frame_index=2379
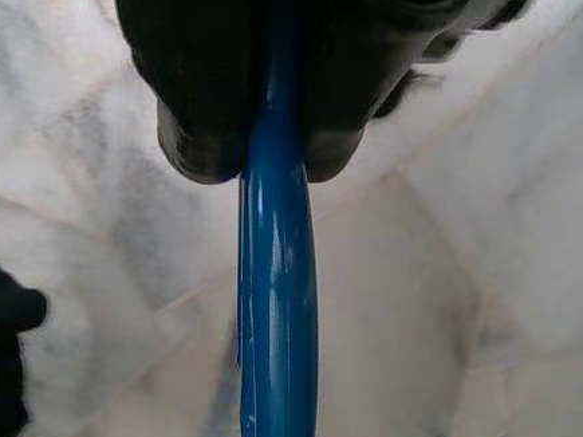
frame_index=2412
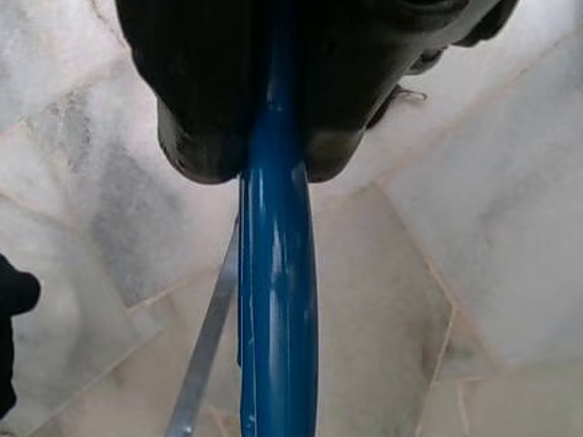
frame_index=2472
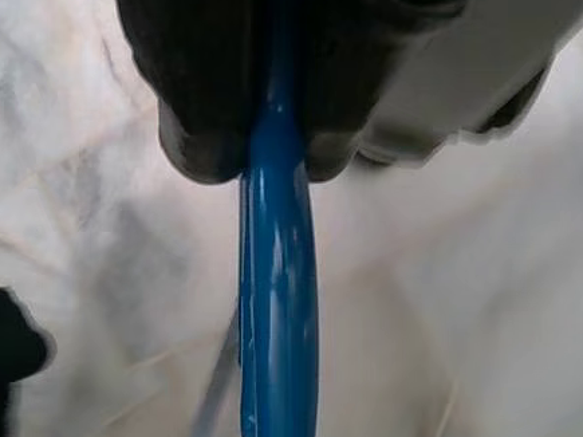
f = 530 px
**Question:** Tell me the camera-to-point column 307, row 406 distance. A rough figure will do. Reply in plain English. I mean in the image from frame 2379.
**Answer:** Point column 307, row 406 sits 0.08 meters from the camera.

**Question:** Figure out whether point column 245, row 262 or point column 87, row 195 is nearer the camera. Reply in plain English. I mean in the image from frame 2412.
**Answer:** In the comparison between point column 87, row 195 and point column 245, row 262, the closer to the camera is point column 245, row 262.

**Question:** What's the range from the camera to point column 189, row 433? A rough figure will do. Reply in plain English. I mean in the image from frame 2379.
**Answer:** From the lens, point column 189, row 433 is about 0.64 meters away.

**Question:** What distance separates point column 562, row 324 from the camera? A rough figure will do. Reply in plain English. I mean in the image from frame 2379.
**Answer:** The range from the camera to point column 562, row 324 is 0.60 meters.

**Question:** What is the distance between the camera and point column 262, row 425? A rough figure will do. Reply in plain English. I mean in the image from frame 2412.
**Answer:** Relative to the camera, point column 262, row 425 sits at a depth of 0.08 meters.

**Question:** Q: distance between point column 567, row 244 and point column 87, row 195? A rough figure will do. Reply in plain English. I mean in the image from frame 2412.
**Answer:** A straight line from point column 567, row 244 to point column 87, row 195 would be 0.55 meters long.

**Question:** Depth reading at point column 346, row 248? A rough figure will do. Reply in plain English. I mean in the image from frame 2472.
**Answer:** The z-distance from the camera to point column 346, row 248 is 0.61 meters.

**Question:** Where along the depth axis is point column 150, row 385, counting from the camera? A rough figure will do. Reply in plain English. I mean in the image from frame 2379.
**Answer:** Point column 150, row 385 lies at roughly 0.64 meters from the camera.

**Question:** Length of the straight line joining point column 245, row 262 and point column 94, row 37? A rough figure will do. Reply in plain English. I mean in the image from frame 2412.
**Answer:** From point column 245, row 262 to point column 94, row 37 it is 0.63 meters.

